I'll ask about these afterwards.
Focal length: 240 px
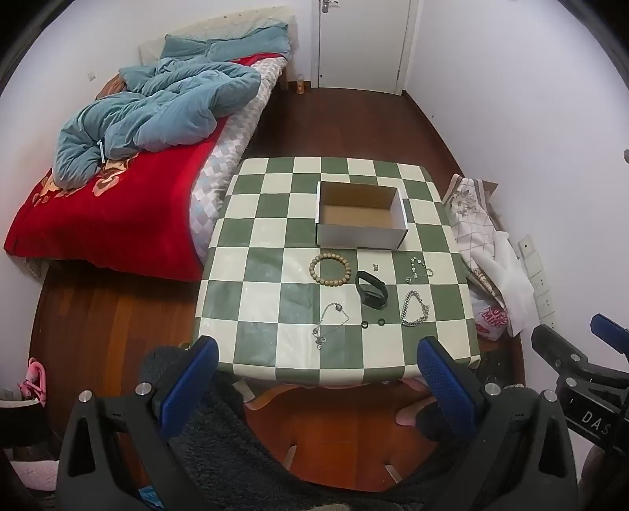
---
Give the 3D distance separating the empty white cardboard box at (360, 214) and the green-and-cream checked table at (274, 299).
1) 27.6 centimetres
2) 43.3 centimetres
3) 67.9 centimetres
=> 1
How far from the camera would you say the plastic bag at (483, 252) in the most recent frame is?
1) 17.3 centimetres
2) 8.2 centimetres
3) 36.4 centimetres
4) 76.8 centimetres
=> 4
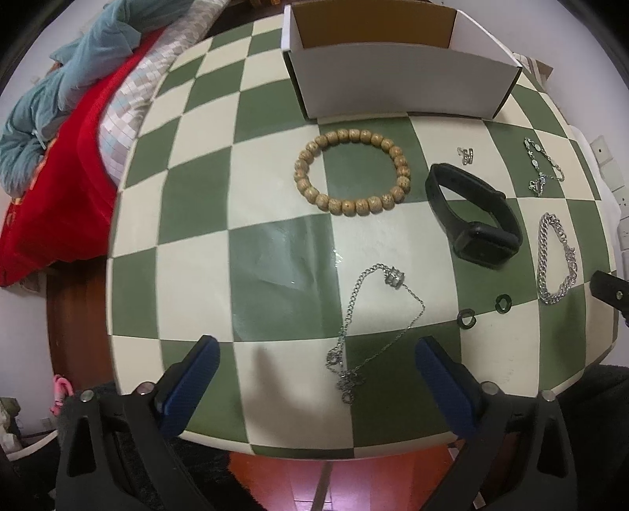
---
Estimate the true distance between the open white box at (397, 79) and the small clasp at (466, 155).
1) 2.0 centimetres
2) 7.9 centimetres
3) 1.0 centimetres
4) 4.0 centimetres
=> 2
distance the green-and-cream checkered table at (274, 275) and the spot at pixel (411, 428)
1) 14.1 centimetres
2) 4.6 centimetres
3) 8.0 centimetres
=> 1
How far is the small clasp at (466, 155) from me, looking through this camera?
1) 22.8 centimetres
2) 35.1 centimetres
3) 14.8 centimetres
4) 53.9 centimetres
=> 3
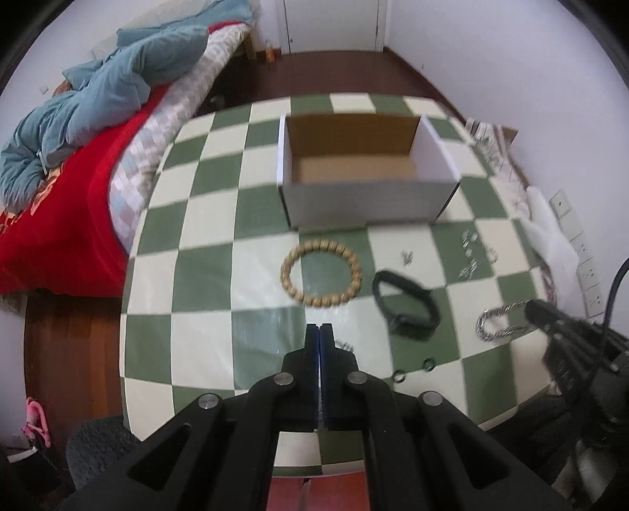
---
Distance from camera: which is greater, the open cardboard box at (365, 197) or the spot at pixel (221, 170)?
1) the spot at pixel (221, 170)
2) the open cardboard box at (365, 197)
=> 1
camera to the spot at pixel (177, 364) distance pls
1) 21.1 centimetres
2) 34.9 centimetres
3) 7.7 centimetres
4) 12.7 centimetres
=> 1
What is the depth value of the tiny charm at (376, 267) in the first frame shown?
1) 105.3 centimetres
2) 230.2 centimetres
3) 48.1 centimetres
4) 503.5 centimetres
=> 3
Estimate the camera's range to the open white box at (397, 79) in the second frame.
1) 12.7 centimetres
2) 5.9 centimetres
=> 1
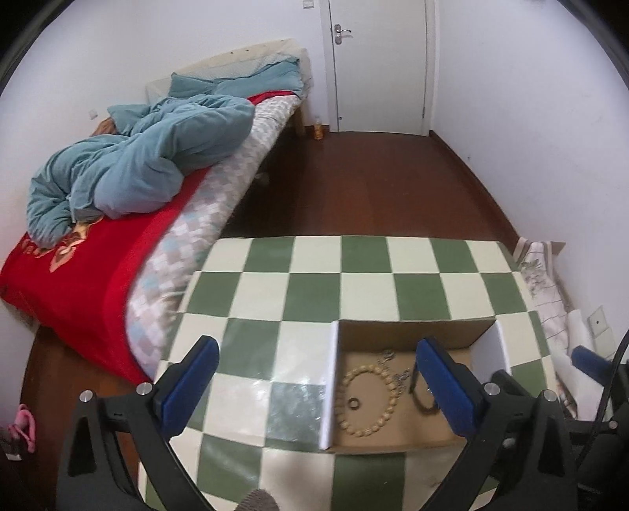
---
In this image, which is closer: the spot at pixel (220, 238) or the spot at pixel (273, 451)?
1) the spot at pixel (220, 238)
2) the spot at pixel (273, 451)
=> 2
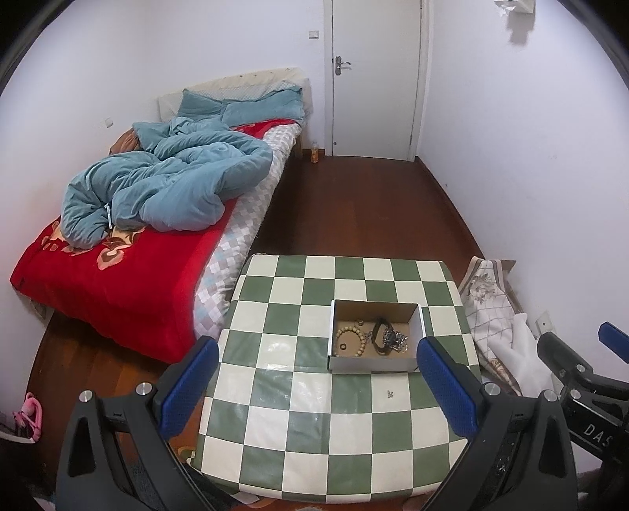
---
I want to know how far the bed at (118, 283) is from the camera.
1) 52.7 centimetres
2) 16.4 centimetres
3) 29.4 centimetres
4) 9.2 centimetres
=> 1
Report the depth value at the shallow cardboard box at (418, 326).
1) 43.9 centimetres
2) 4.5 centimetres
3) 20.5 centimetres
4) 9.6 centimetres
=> 1
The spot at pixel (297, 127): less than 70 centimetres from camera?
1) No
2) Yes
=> 1
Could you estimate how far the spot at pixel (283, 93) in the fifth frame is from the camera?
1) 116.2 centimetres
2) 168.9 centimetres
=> 2
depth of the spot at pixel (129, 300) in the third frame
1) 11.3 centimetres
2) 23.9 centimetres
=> 2
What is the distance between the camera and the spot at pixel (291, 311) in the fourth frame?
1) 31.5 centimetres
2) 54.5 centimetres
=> 1
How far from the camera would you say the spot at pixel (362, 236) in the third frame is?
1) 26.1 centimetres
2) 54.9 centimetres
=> 1
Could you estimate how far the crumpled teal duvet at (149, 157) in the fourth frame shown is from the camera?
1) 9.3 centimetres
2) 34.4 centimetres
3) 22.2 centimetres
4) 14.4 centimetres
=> 2
